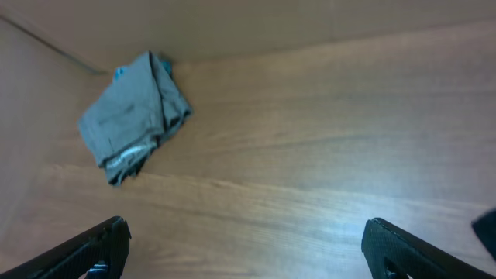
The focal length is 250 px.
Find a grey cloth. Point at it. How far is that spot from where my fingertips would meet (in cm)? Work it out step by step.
Where the fingertips would meet: pixel (245, 230), depth ≈ 9.5 cm
Grey cloth: pixel (138, 113), depth ≈ 65.9 cm
Forward = object depth - fingertip depth = 65.9 - 9.5 = 56.4 cm
Right of the fingertips ≈ -28.2 cm
Down from the fingertips ≈ -10.0 cm
Total distance = √(forward² + right² + down²) = √(56.4² + (-28.2)² + (-10.0)²) = 63.8 cm
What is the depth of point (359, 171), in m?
0.46
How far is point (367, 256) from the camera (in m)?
0.09
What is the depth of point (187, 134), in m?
0.67
